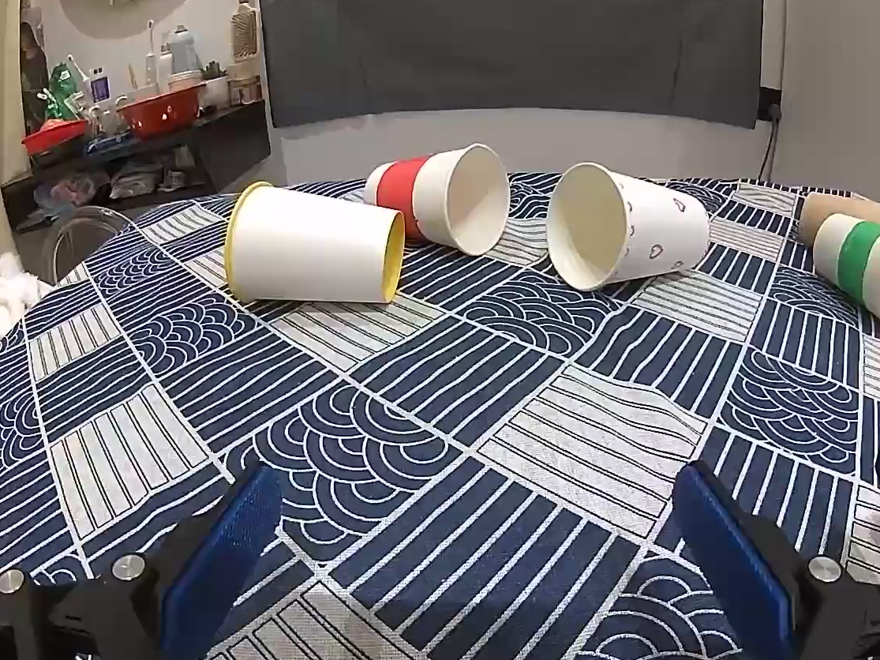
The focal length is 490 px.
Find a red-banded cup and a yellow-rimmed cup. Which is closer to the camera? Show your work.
Red-banded cup: pixel (449, 197), depth ≈ 31.3 cm
Yellow-rimmed cup: pixel (314, 247), depth ≈ 24.7 cm
Depths: 24.7 < 31.3
Closer: yellow-rimmed cup
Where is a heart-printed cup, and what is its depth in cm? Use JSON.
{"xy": [627, 226], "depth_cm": 24.2}
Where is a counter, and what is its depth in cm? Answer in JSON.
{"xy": [395, 445], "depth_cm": 18.7}
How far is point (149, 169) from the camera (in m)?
0.793
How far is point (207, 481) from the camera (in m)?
0.166
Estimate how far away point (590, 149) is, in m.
1.043
